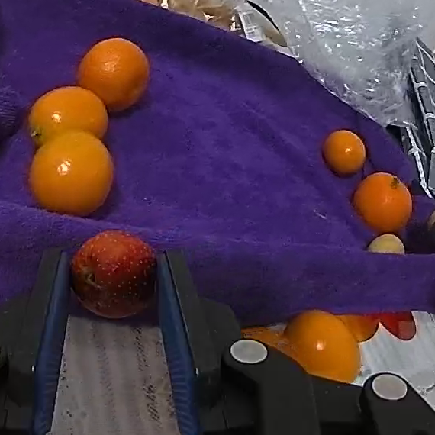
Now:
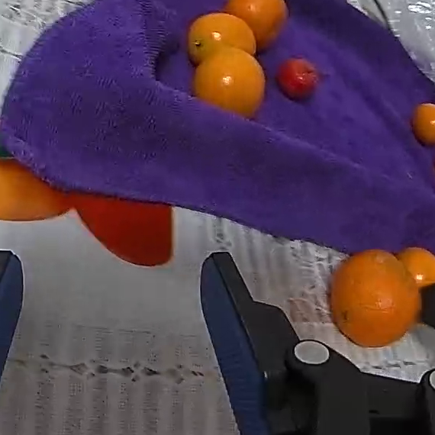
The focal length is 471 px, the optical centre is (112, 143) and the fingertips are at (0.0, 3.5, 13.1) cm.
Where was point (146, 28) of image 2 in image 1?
out of view
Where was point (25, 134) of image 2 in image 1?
out of view
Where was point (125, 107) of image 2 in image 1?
out of view
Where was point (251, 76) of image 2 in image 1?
[92, 159]
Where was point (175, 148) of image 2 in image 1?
out of view
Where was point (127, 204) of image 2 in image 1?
out of view
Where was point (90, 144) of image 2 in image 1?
out of view
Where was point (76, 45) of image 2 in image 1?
out of view
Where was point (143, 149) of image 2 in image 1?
out of view
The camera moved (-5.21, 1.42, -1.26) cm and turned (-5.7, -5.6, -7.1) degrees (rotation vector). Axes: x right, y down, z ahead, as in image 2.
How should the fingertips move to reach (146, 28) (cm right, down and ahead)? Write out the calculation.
In image 1: out of view, so can't triangulate
Depth: about 17.5 cm
Right of the camera = (x - centre x) * depth / focal length = (146 - 112) * 17.5 / 471 = 1.3 cm
Down from the camera = (y - centre y) * depth / focal length = (28 - 143) * 17.5 / 471 = -4.3 cm
From the fingertips = (right, down, depth) - fingertips = (1.3, -4.3, 17.5) - (0.0, 3.5, 13.1) = (1.3, -7.8, 4.4) cm
Is that point where the fingertips would close? no
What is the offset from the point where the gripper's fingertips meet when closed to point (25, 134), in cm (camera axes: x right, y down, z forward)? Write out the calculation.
In image 1: out of view, so can't triangulate
Depth: about 14.8 cm
Right of the camera = (x - centre x) * depth / focal length = (25 - 112) * 14.8 / 471 = -2.7 cm
Down from the camera = (y - centre y) * depth / focal length = (134 - 143) * 14.8 / 471 = -0.3 cm
From the fingertips = (right, down, depth) - fingertips = (-2.7, -0.3, 14.8) - (0.0, 3.5, 13.1) = (-2.7, -3.8, 1.7) cm
Is that point where the fingertips would close? no
